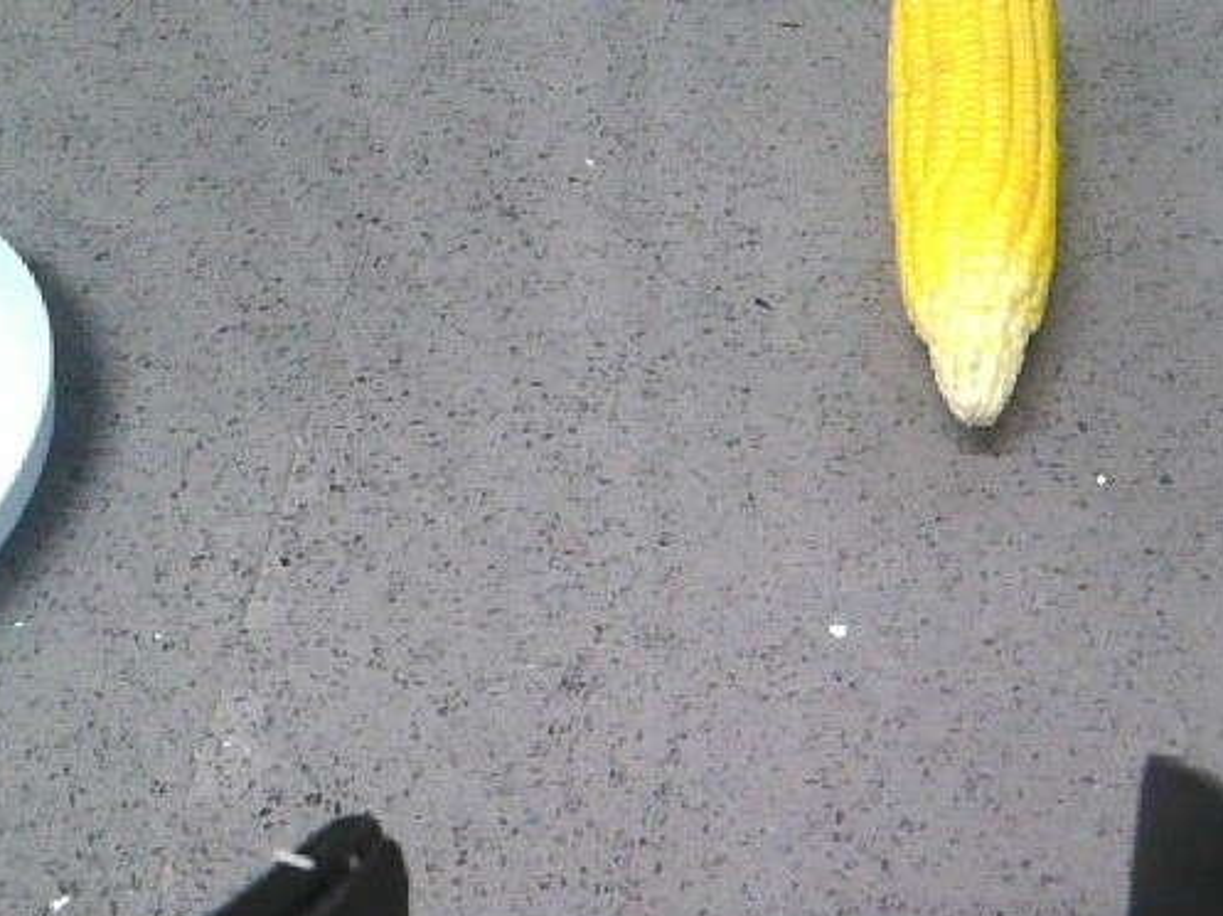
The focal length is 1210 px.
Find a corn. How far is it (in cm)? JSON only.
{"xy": [973, 62], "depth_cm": 34.8}
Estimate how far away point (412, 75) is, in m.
0.411
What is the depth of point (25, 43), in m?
0.415
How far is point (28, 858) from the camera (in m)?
0.272
